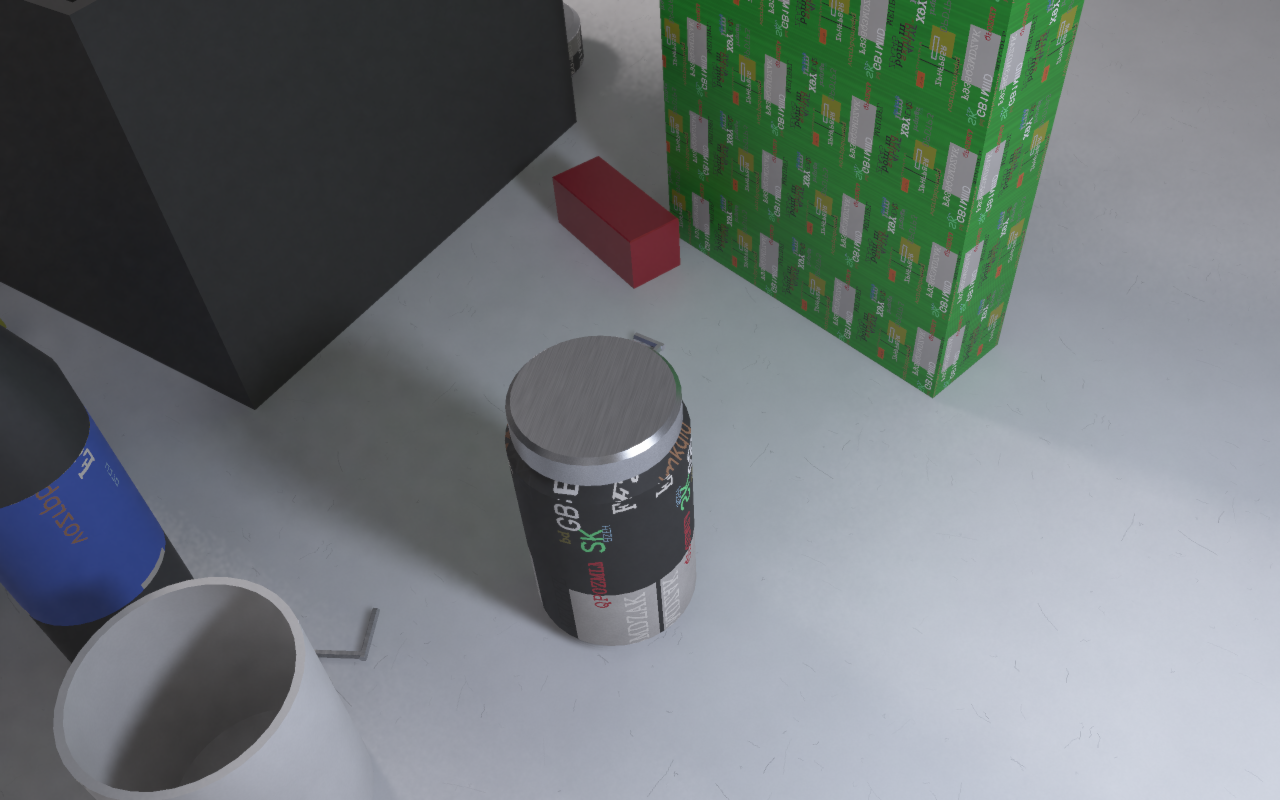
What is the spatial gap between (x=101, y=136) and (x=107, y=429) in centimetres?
17.3

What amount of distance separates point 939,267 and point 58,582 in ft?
1.273

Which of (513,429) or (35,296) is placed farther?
(35,296)

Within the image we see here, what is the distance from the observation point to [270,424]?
1.846ft

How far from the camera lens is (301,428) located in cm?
55.9

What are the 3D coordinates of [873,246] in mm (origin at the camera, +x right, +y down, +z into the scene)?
(111, -73, 520)

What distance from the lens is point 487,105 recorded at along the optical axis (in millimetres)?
646

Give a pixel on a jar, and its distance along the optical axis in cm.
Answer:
(604, 487), 38.5 cm

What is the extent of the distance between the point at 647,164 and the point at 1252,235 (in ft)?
1.167

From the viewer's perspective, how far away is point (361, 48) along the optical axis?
1.782 feet

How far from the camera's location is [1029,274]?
0.606 metres

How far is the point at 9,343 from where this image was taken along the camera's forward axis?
14.77 inches

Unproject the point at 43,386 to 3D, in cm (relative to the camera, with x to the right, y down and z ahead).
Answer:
(-20.9, -0.5, 38.2)

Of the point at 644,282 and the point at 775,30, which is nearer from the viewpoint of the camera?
the point at 775,30

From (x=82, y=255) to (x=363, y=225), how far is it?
141mm

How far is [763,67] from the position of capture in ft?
1.677

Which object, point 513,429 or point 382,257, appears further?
point 382,257

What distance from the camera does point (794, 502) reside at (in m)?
0.509
